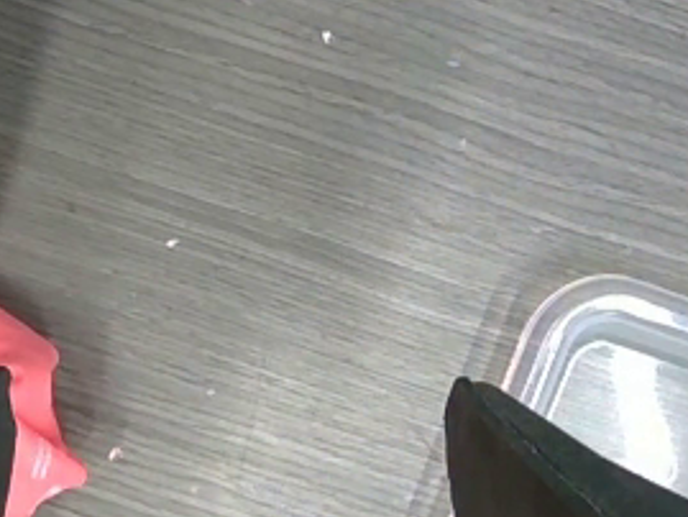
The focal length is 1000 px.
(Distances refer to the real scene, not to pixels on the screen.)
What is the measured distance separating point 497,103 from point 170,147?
9.4cm

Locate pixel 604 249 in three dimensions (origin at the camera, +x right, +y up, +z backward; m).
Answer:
(0.075, 0.002, -0.301)

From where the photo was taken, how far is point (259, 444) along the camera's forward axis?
29.7 centimetres

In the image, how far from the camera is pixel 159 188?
285 millimetres

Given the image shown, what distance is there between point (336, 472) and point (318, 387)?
0.027 m

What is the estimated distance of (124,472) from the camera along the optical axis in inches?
11.58

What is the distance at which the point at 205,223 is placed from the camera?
11.32 inches

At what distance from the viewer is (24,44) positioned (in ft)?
0.905

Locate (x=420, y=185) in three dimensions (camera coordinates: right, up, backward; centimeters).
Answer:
(2.1, 2.1, -29.3)

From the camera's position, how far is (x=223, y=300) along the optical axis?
291 millimetres

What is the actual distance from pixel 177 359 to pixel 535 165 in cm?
11.8

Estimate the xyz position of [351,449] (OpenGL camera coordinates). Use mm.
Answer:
(2, -57, -301)

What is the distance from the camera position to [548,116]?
29.4cm

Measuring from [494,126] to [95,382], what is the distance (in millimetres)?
137

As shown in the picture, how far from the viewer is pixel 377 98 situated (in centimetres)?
28.8

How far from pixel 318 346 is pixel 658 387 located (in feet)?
0.335

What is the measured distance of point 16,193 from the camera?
0.921ft

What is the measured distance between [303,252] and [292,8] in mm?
69

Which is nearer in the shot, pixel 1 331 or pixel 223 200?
pixel 1 331
